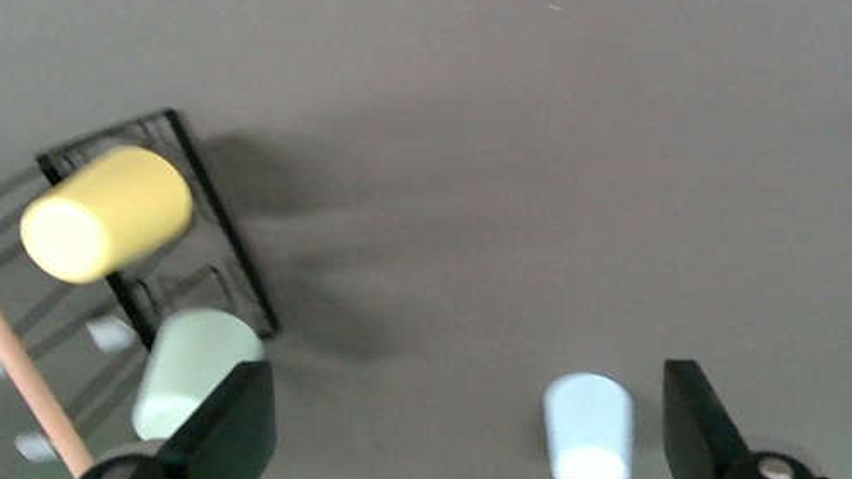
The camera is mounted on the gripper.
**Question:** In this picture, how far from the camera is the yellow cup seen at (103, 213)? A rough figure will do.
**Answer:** Looking through the camera, the yellow cup seen at (103, 213) is about 44 cm away.

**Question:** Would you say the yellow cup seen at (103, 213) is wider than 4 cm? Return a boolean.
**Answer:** true

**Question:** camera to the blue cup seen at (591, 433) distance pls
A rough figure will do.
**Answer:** The z-distance from the camera to the blue cup seen at (591, 433) is 55 cm.

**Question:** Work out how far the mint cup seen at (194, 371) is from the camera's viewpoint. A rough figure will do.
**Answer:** The mint cup seen at (194, 371) sits 48 cm from the camera.

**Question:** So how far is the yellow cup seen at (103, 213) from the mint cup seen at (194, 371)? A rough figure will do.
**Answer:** The yellow cup seen at (103, 213) and the mint cup seen at (194, 371) sit about 13 cm from each other.

